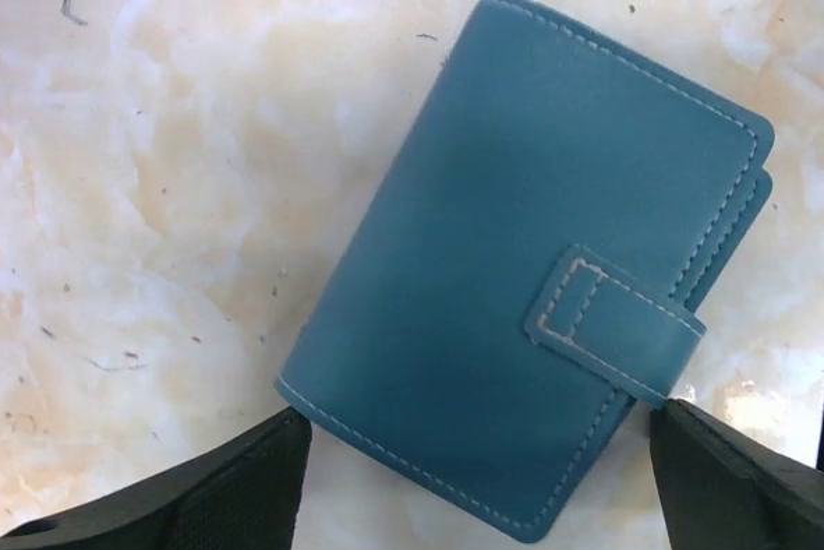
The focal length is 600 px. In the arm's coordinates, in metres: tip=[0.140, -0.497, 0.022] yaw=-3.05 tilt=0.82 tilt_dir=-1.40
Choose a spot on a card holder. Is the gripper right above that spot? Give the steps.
Card holder: at (575, 191)
Where the gripper would land: (488, 413)
Offset right in the picture ~ 0.020 m
Offset up in the picture ~ 0.049 m
Picture right, in the arm's axes = (cos(yaw), sin(yaw)) = (cos(-3.05), sin(-3.05)) = (-0.996, -0.091)
Picture up, in the arm's axes = (-sin(yaw), cos(yaw)) = (0.091, -0.996)
Move = offset right * picture right + offset up * picture up = 0.020 * (-0.996, -0.091) + 0.049 * (0.091, -0.996) = (-0.015, -0.051) m
Goal = tip + move = (0.140, -0.497) + (-0.015, -0.051) = (0.125, -0.548) m
Length of the move = sqrt((-0.015)**2 + (-0.051)**2) = 0.053 m
Lined up (within 0.02 m)? 0.053 >= 0.02, so no
